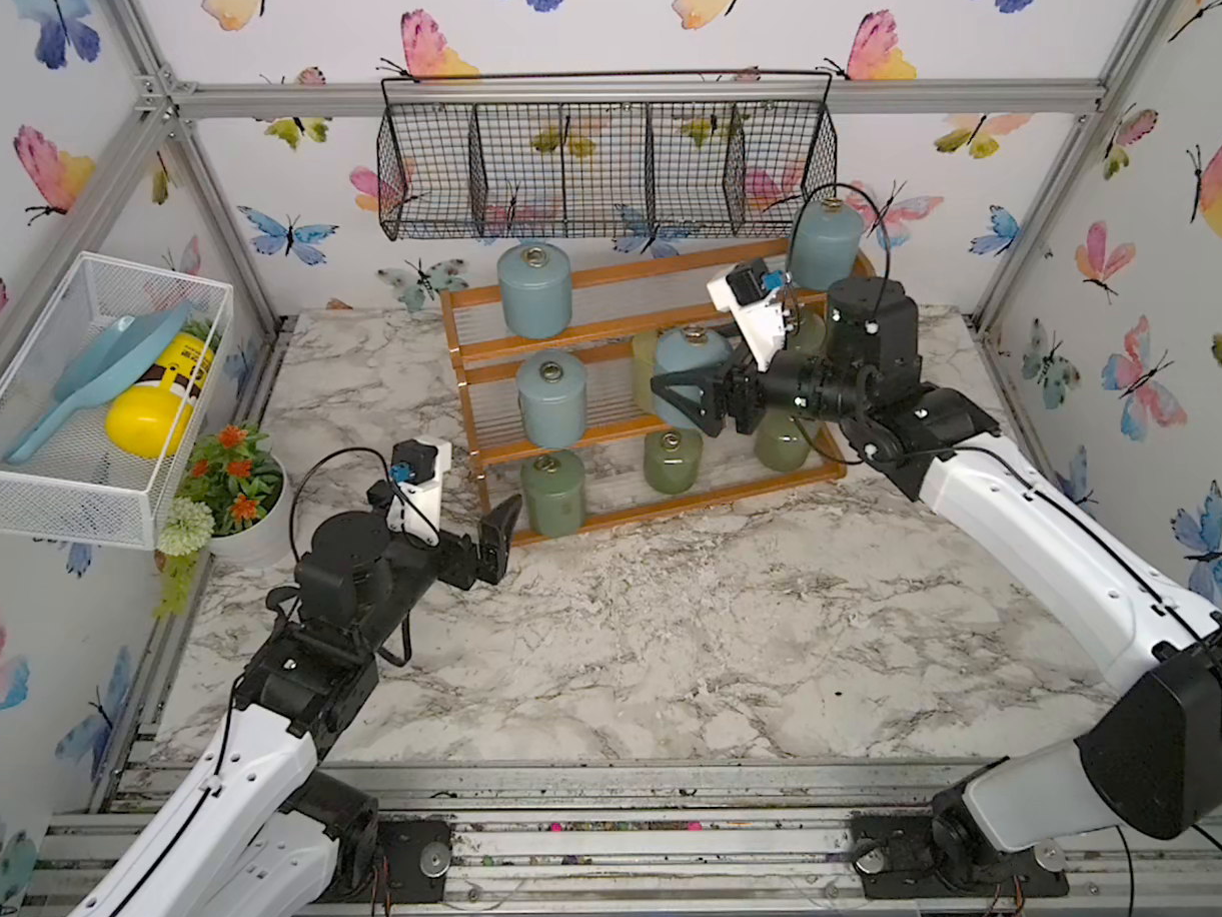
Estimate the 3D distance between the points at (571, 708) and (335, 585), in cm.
41.3
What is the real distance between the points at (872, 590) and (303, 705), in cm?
68.8
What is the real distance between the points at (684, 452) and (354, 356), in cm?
55.9
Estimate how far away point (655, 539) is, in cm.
99.2
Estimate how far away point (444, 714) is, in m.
0.850
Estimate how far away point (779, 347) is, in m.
0.678
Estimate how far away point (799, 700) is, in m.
0.861
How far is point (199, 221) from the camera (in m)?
1.083
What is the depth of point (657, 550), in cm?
98.0
